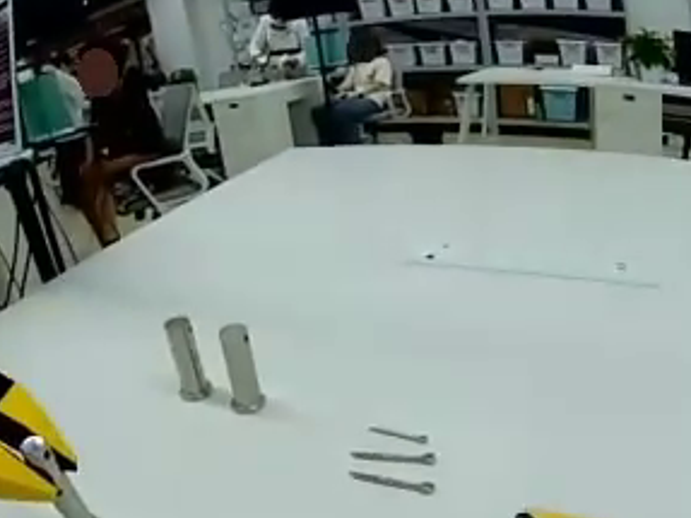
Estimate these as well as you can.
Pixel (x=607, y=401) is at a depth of 32 centimeters.
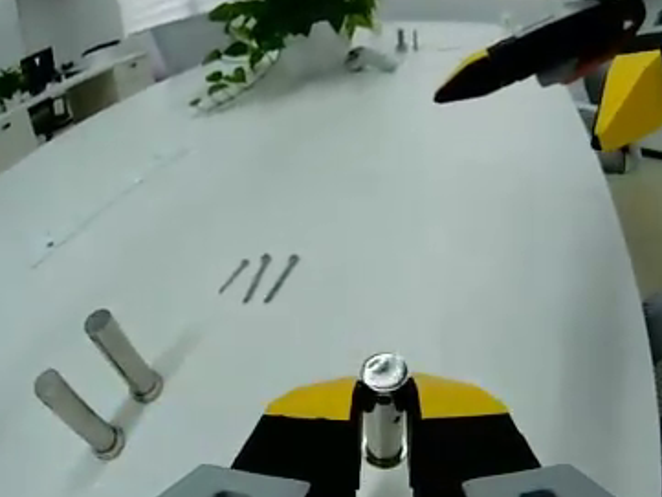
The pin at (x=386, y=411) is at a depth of 11 centimeters.
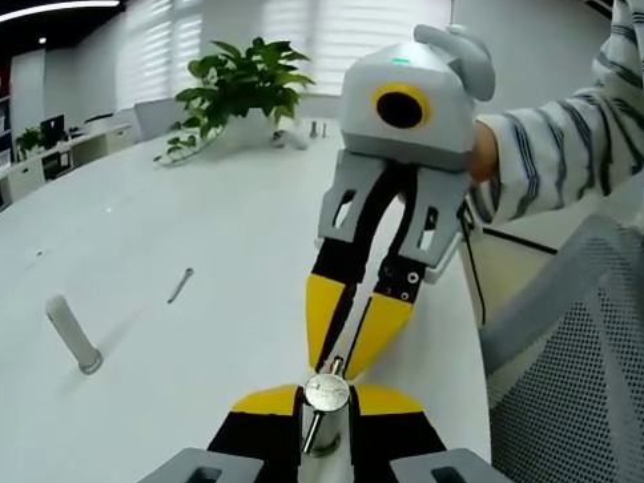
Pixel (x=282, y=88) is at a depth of 82 centimeters.
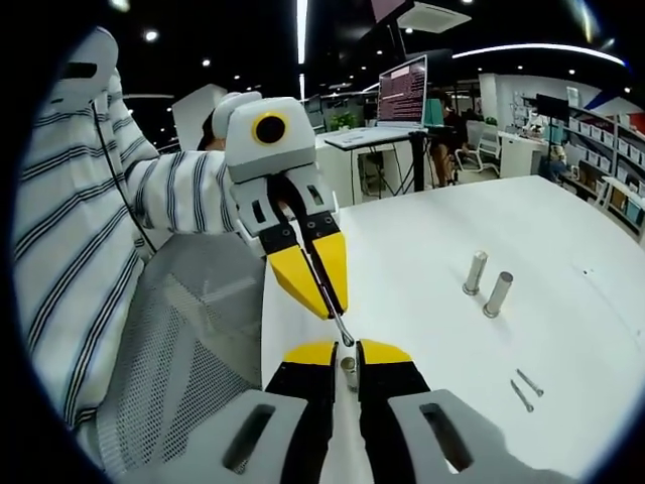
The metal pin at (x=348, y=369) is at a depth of 16 centimeters.
